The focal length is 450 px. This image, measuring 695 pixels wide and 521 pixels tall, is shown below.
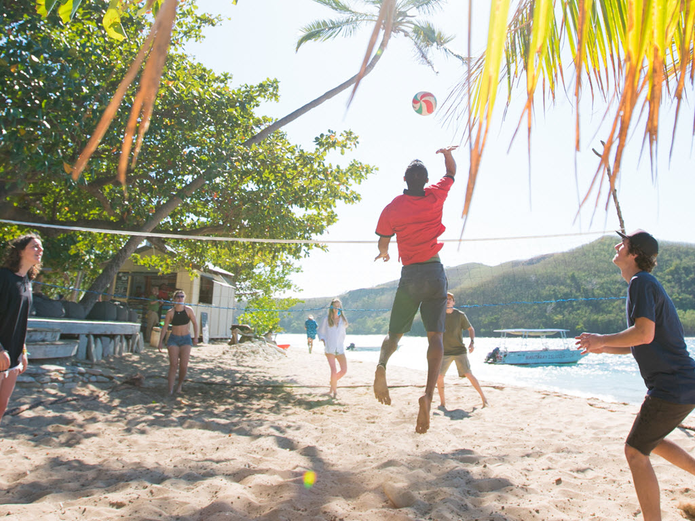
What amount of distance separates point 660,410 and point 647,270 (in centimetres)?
74

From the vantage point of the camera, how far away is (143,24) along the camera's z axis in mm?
8297

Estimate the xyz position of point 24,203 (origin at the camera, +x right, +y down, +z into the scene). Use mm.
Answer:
(-7696, -1349, 10625)

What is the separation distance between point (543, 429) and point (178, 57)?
970 centimetres

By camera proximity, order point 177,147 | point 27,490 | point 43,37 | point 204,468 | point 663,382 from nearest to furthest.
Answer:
point 663,382, point 27,490, point 204,468, point 43,37, point 177,147

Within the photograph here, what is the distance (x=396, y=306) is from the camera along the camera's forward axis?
3.53 m

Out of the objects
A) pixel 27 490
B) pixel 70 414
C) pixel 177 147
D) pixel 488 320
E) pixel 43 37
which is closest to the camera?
pixel 27 490

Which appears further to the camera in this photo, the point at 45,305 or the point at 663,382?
the point at 45,305

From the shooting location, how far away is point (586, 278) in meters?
13.5

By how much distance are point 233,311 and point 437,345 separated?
2199cm

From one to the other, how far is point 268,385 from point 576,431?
18.4ft

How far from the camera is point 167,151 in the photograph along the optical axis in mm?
8406

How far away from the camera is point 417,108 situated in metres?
5.41

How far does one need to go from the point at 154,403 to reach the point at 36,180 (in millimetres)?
5074

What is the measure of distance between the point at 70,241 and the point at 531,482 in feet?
41.1

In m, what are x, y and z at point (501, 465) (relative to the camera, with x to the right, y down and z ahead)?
(1.31, 1.74, 3.79)

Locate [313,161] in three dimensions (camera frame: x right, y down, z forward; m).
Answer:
(-0.81, -2.36, 10.62)

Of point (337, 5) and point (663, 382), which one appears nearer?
point (663, 382)

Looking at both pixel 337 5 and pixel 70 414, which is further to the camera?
pixel 337 5

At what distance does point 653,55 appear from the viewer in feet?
2.42

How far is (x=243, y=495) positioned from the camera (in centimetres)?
286

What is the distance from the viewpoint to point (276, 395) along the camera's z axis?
7.87 metres

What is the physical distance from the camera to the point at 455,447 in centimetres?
441
